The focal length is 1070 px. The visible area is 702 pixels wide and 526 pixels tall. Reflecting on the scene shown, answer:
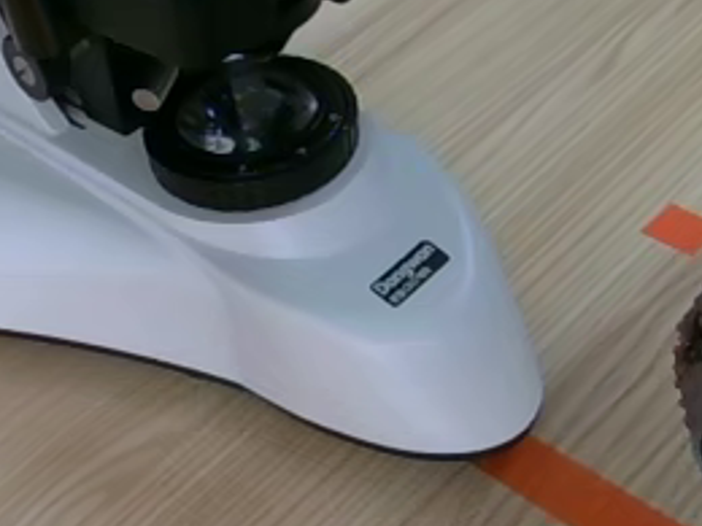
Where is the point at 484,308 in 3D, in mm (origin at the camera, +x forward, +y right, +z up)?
(308, 36, -13)

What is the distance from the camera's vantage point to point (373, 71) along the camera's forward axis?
480 mm

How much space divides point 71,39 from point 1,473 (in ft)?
0.560

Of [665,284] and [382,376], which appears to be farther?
[665,284]

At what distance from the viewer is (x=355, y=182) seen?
0.314 metres

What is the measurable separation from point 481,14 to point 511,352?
236 millimetres

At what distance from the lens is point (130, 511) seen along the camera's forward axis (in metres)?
0.319

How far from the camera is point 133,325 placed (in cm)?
33.2

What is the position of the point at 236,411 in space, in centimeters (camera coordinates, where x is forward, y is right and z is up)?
(34.6, -3.8, -4.9)

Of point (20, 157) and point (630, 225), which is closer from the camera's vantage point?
point (20, 157)

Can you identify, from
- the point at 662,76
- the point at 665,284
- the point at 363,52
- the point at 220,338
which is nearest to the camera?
the point at 220,338

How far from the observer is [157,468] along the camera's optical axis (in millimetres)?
331

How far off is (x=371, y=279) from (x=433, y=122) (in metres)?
0.161

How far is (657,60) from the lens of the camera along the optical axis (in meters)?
0.466

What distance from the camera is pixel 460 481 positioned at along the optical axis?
32.1 centimetres

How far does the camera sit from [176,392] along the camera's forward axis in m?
0.354

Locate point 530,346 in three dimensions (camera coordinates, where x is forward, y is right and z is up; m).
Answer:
(0.325, 0.051, -0.025)

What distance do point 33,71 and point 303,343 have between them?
11.1 cm

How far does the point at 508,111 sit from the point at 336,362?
0.187 m

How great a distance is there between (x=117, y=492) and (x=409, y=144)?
0.464ft

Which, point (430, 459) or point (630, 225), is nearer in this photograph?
point (430, 459)

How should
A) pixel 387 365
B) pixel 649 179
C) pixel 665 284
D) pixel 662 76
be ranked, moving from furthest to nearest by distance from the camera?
pixel 662 76
pixel 649 179
pixel 665 284
pixel 387 365

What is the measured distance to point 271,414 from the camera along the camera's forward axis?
34.4 cm
